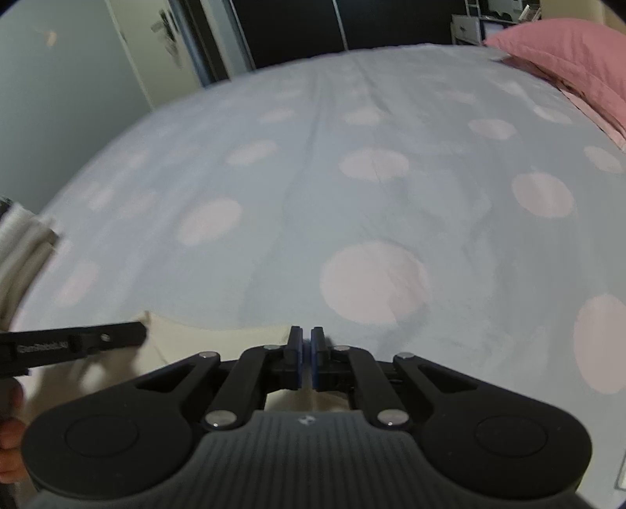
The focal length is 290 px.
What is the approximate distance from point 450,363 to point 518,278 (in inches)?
3.12

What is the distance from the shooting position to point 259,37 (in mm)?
1685

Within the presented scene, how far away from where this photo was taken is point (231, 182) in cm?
33.4

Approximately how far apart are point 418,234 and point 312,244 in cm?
8.2

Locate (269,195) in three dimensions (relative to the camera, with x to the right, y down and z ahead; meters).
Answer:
(-0.042, -0.067, 0.291)

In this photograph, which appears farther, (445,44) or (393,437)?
(445,44)

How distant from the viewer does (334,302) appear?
7.31 inches

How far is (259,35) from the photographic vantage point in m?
1.666

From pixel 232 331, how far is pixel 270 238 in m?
0.090

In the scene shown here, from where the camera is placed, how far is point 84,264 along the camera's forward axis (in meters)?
0.304

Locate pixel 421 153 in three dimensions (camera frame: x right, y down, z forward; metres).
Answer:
(0.120, -0.117, 0.285)

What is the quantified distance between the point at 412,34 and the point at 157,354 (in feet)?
7.324

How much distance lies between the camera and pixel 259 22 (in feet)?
5.222

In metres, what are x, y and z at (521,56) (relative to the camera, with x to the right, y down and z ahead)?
(0.553, -0.539, 0.465)

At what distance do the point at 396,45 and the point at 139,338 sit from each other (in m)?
2.208

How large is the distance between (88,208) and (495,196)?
0.651 meters

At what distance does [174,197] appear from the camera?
34.8 cm

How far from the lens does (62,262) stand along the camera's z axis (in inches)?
13.07

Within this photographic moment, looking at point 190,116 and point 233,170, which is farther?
point 190,116

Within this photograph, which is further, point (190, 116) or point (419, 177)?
point (190, 116)

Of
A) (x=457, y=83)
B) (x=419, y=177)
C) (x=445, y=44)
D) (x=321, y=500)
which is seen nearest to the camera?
(x=321, y=500)

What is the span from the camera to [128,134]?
0.927 m

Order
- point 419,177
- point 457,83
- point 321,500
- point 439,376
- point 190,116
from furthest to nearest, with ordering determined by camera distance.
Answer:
point 190,116 → point 457,83 → point 419,177 → point 439,376 → point 321,500
